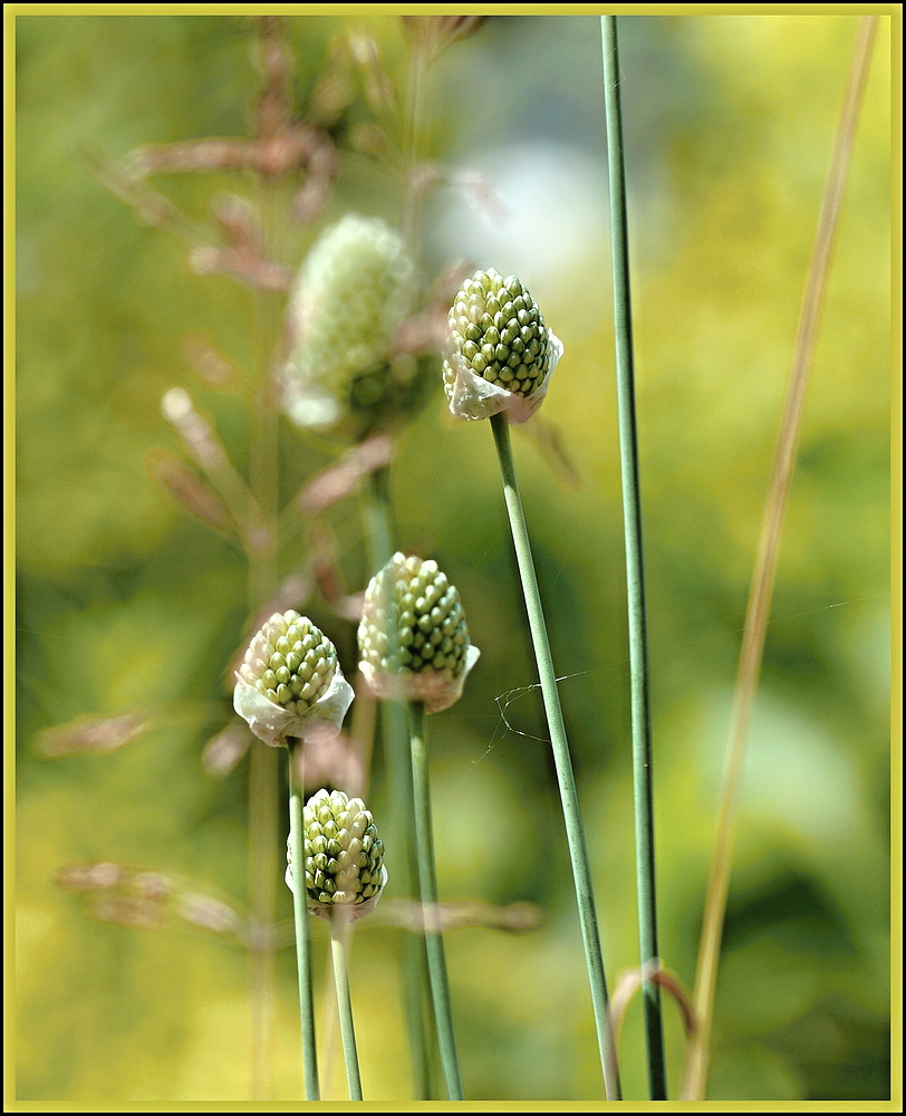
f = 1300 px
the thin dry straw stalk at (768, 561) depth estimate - 24.7 centimeters
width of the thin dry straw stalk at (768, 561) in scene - 0.3 centimeters
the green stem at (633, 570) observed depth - 18.5 centimeters
